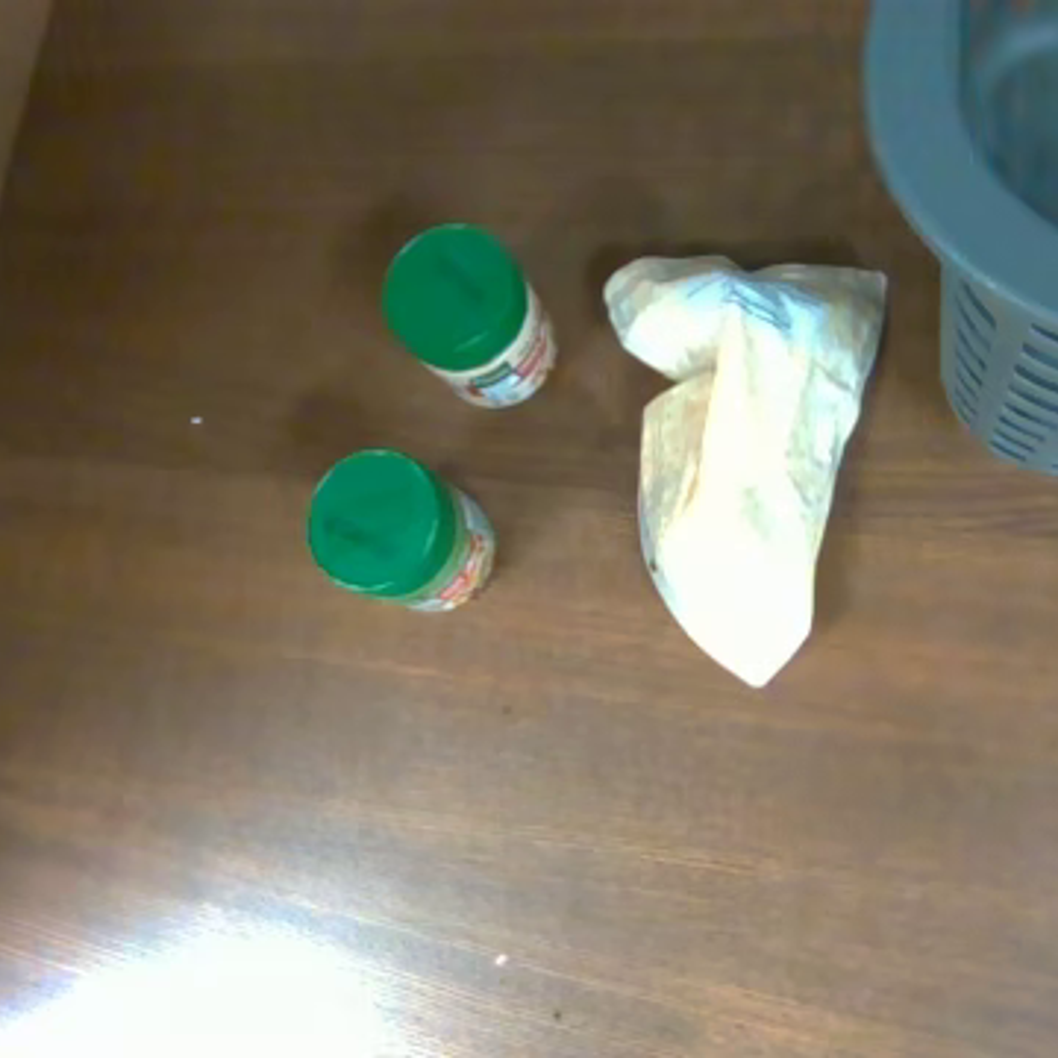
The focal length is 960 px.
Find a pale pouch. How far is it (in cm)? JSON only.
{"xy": [759, 339], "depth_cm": 43.7}
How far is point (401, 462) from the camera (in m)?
0.43
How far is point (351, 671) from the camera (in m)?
0.51
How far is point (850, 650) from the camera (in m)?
0.45
